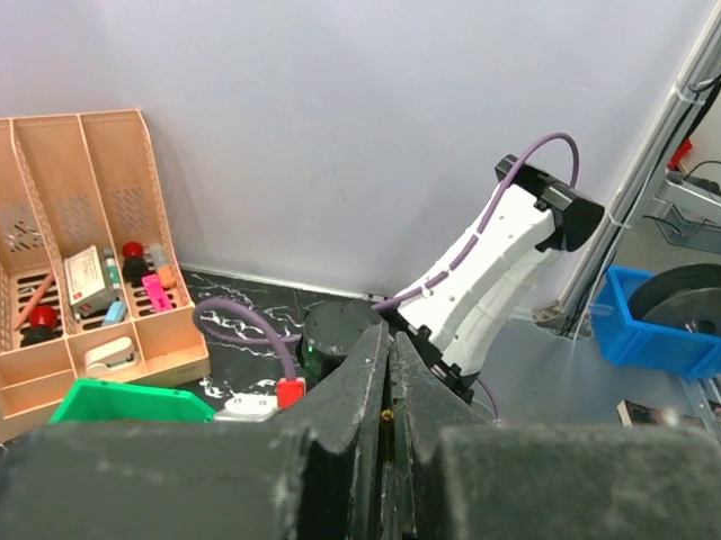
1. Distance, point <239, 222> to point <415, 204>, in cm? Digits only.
31.6
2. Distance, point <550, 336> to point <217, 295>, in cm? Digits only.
60.8
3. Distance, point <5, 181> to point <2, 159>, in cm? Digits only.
3.7
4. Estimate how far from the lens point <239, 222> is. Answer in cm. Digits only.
88.5
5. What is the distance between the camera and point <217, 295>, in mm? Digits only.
873
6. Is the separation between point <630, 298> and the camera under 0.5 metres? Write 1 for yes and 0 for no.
0
